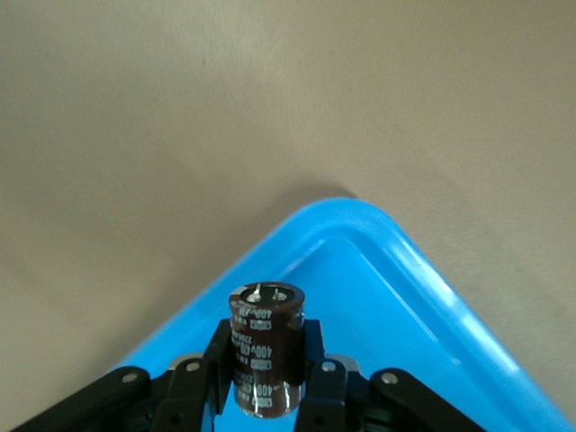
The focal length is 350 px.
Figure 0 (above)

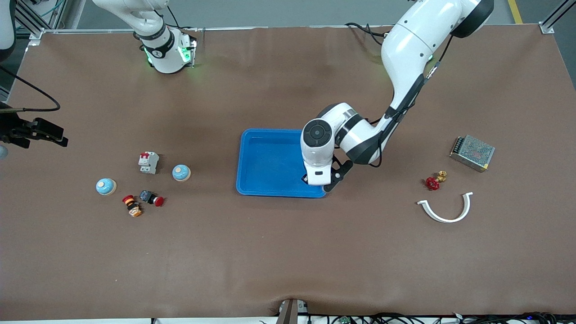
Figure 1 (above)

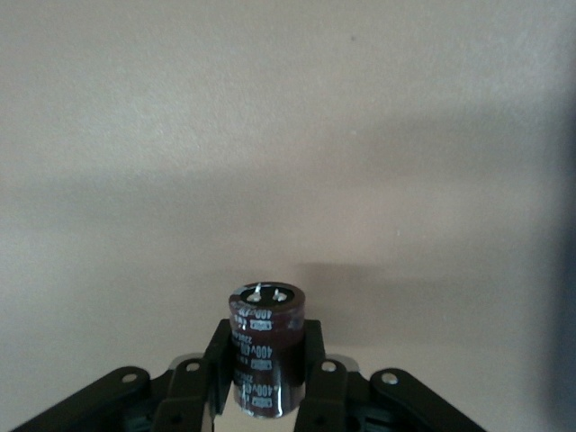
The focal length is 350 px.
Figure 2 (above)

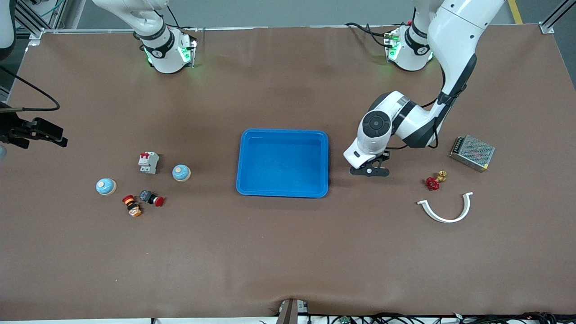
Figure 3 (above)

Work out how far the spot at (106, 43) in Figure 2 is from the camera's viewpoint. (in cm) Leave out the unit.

16.8

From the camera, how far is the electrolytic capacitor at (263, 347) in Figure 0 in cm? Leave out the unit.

12.3

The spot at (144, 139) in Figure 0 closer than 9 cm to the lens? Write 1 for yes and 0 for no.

0

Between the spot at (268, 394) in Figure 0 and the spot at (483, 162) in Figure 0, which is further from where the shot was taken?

spot at (483, 162) in Figure 0

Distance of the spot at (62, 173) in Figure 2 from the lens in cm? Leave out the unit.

19.1

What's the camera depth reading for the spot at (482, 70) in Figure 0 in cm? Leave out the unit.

18.9

